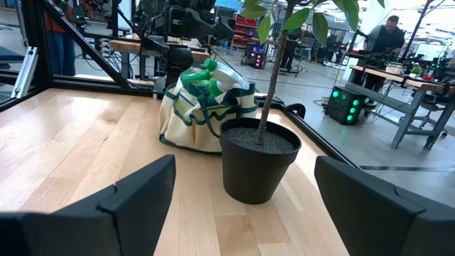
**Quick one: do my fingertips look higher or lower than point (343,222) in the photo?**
higher

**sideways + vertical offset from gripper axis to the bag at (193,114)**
6.8 centimeters left, then 6.5 centimeters down

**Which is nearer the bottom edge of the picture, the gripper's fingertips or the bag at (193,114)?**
the gripper's fingertips

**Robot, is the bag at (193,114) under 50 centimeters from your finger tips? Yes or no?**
yes

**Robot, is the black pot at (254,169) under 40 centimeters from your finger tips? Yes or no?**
yes

